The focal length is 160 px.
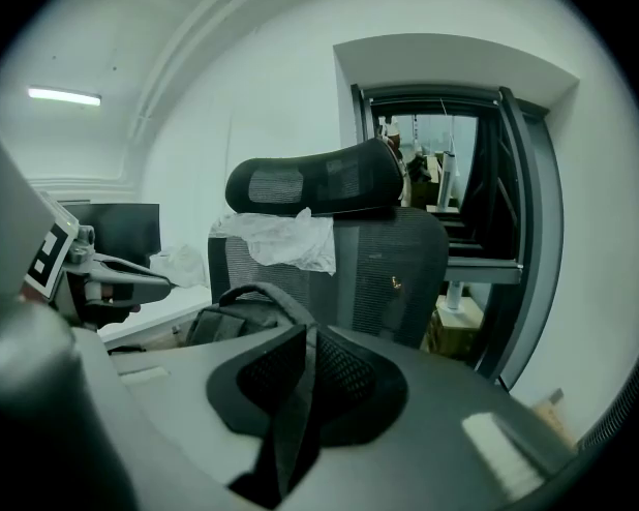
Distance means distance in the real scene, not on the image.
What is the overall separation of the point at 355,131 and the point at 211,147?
2.773 feet

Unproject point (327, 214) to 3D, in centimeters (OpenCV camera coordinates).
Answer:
(1.6, -8.5, 31.7)

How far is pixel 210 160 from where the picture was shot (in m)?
0.727

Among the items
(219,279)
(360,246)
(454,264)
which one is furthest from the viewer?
(454,264)

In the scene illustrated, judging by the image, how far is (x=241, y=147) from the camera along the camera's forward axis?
60.3 cm

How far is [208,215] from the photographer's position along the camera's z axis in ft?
2.554

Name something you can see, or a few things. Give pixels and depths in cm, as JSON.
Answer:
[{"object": "chair", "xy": [390, 267], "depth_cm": 27.5}]

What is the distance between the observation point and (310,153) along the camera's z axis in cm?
46.4

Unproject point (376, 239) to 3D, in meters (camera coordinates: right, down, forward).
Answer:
(0.107, -0.030, 0.283)

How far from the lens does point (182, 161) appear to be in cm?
91.3

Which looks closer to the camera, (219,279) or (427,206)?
(219,279)

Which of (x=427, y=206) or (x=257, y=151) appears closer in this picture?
(x=257, y=151)

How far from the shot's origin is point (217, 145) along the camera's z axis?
0.687m

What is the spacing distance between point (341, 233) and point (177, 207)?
144.8cm

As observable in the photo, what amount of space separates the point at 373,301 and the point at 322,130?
1.749 feet

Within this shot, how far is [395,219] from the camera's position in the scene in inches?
10.74

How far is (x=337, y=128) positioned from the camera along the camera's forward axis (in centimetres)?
41.5

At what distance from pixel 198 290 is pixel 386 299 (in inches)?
39.01
